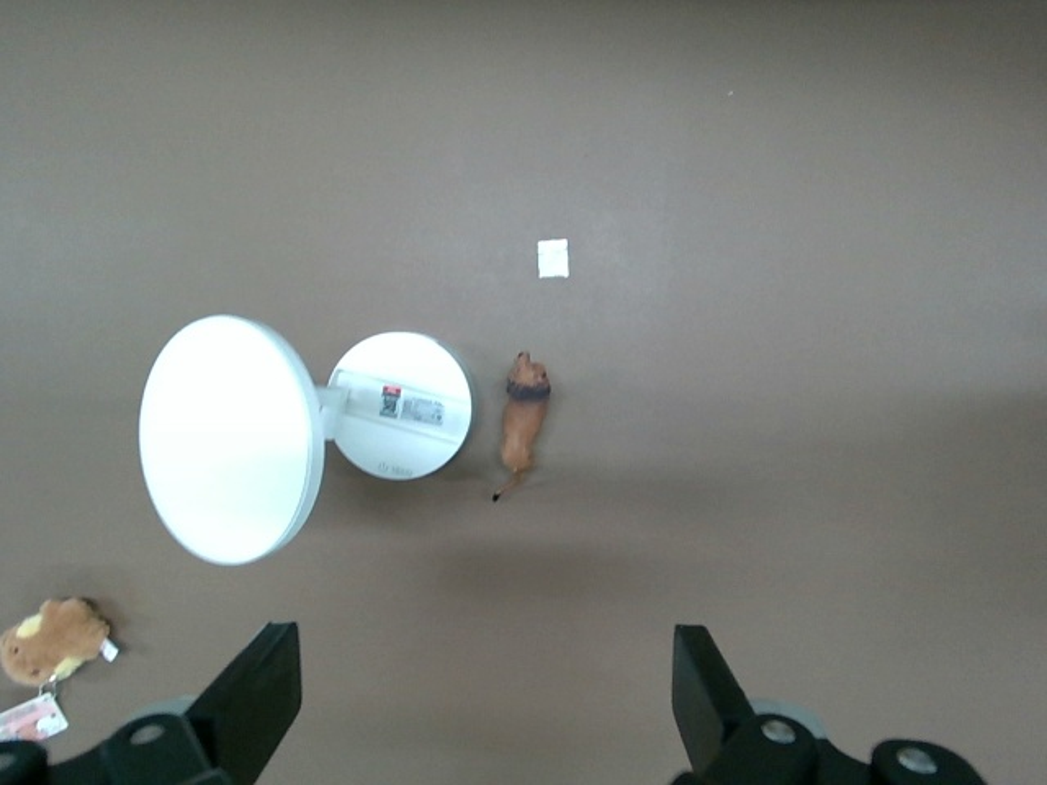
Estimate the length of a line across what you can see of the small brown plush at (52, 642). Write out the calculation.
Real size: about 5.7 cm
Edge pixels: (34, 617), (74, 671)
Size in the image = sqrt((74 - 34)^2 + (671 - 617)^2) = 67 px
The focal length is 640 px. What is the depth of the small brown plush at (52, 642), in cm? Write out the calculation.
Distance from the camera = focal length * real size / size in the image = 640 * 5.7 / 67 = 54.4 cm
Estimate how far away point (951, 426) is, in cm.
52.1
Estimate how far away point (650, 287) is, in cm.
51.9
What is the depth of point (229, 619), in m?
0.554
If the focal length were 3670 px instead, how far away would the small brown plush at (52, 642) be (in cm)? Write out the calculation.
Distance from the camera = focal length * real size / size in the image = 3670 * 5.7 / 67 = 312.2 cm
